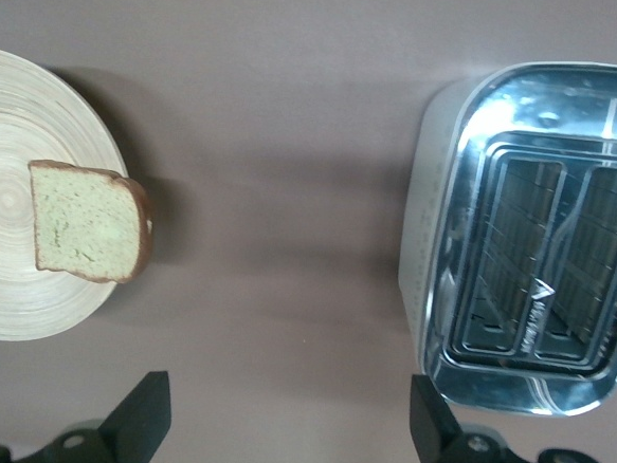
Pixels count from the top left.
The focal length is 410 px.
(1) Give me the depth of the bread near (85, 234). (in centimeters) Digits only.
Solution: 44
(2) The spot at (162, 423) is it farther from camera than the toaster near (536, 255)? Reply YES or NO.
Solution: NO
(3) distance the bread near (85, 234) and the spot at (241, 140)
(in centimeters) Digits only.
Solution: 20
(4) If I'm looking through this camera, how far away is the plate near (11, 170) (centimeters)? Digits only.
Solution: 48
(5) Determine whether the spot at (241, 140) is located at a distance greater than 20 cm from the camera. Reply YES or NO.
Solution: YES
